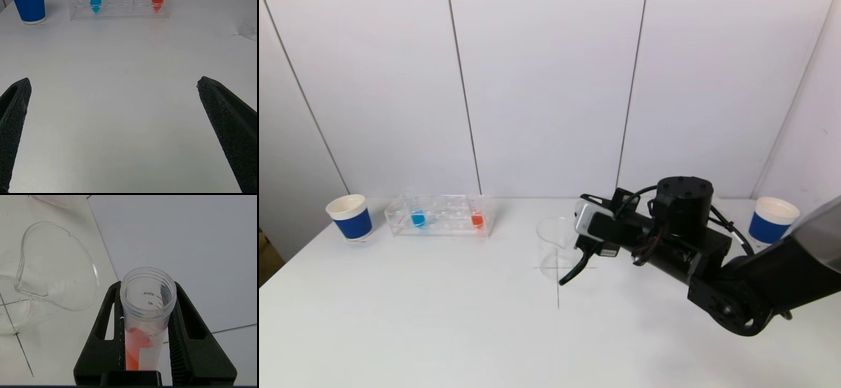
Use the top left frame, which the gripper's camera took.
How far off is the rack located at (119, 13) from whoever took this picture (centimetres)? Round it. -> Its depth is about 52 cm.
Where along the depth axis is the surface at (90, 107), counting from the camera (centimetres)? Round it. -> It's roughly 30 cm from the lens.
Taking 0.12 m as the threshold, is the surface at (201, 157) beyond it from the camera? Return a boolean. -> true
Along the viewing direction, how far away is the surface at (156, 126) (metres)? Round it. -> It's about 0.28 m away.
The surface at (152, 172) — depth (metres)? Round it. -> It's roughly 0.23 m from the lens.
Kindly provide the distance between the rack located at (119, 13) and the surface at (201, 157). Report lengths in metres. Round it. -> I'd say 0.40 m.
